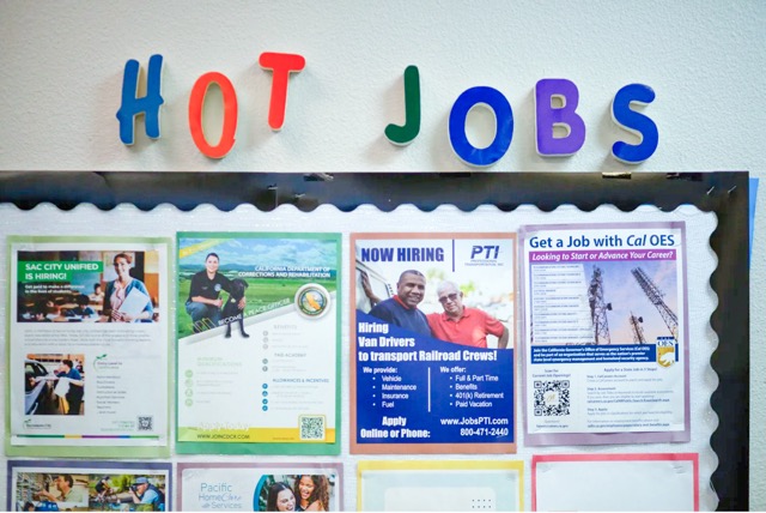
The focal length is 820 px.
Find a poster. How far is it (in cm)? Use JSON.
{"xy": [87, 346], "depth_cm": 112.5}
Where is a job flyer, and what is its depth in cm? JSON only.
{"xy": [606, 335], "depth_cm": 112.7}
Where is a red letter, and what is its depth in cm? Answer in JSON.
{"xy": [228, 114], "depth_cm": 111.3}
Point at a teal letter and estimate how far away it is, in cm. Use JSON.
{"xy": [409, 110], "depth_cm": 111.1}
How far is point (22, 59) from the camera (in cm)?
113.3
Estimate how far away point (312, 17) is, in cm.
113.1
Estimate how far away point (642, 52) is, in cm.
113.5
